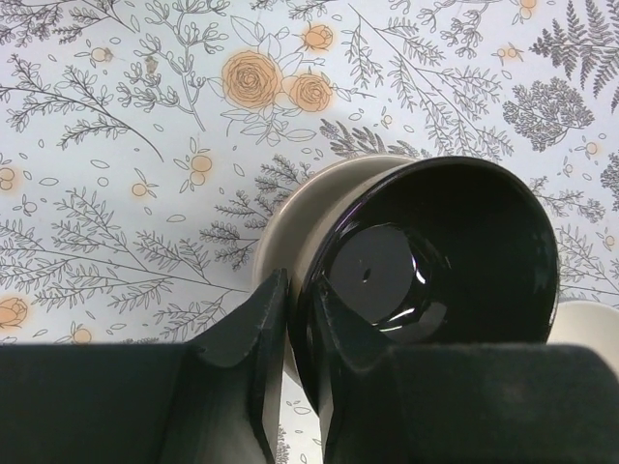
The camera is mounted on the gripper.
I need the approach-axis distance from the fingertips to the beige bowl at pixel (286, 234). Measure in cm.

Roughly 2.0 centimeters.

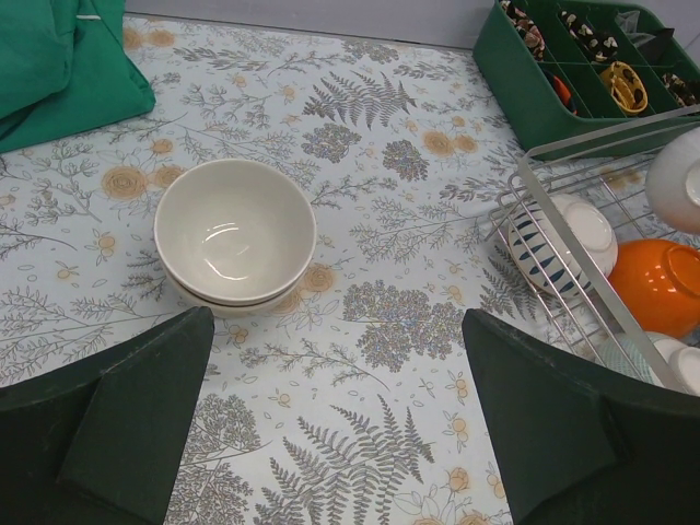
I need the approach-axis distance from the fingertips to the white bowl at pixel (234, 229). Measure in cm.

Roughly 16.8 centimeters.

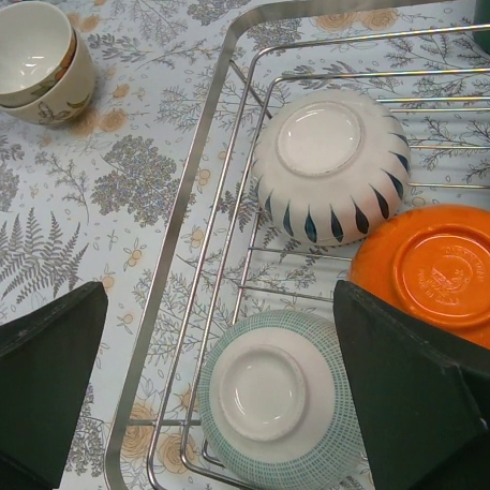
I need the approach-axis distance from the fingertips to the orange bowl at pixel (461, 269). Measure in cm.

Roughly 4.1 centimeters.

